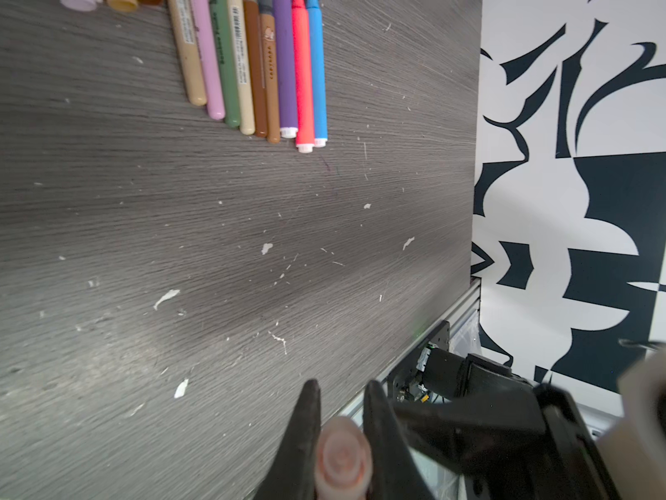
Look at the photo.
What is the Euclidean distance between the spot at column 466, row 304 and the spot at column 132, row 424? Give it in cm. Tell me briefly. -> About 60.5 centimeters, straight-line.
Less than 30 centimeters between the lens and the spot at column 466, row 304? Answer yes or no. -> No
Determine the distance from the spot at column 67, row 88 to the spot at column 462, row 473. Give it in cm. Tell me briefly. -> I'd say 28.1 centimeters.
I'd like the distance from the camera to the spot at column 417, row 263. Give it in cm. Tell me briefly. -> The spot at column 417, row 263 sits about 42.8 centimeters away.
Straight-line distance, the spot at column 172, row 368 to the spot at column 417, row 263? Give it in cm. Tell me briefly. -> Roughly 34.0 centimeters.
